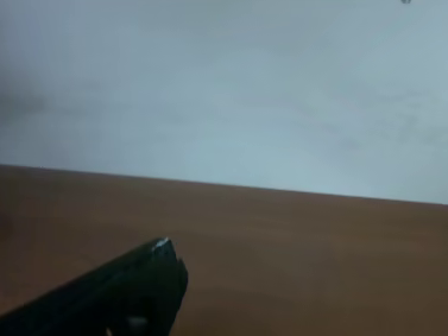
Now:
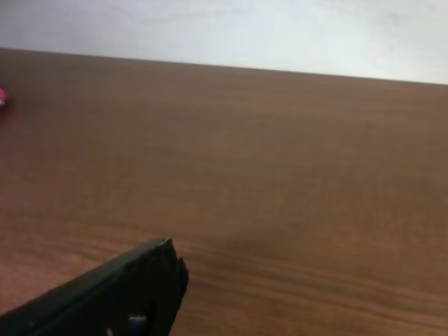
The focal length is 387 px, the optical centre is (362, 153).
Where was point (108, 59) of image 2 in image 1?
[79, 174]
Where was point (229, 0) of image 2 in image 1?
[201, 126]
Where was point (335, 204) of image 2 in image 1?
[292, 335]
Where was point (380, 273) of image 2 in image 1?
out of view
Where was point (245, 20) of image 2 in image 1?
[215, 143]
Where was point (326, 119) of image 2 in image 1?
[287, 240]
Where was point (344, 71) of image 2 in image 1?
[304, 188]
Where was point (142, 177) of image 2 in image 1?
hidden
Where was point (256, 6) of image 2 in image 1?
[225, 132]
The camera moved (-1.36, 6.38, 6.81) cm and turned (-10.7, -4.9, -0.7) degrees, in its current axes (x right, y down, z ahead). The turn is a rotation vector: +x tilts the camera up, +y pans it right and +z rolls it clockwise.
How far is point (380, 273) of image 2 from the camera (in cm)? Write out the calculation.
Match in image 1: out of view, so can't triangulate
Estimated depth ≈ 30.4 cm
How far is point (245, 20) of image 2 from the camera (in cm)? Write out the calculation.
Match in image 1: (215, 143)
Lens distortion: small
With the camera's turn undone = (215, 143) rotated by (10.7, 4.9, 0.7) degrees = (250, 69)
Disparity in y = 69 - 20 = 49 px
Pixels from centre = 69 - 153 = -84 px
Depth = (focal length · move down - pixels from centre · move ahead) / disparity = (387 · 6.38 - (-84) · 6.81) / 49 = (2469.06 - (-572.04)) / 49 = 3041.1 / 49 = 62.1 cm
